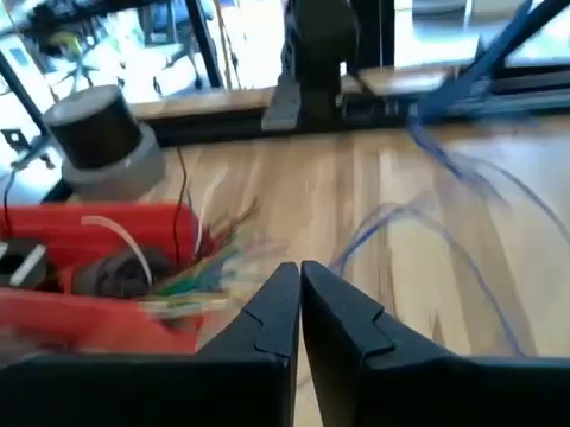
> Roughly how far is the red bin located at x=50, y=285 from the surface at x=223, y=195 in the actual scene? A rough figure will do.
22 centimeters
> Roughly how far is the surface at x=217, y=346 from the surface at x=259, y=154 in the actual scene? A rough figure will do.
49 centimeters
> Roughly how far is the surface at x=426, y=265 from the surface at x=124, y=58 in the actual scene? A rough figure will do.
331 centimeters
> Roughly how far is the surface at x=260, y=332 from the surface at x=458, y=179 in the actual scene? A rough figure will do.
42 centimeters
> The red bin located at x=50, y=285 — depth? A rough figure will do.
36 centimeters
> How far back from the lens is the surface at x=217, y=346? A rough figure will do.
6 centimeters
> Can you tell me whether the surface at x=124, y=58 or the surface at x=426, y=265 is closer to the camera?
The surface at x=426, y=265
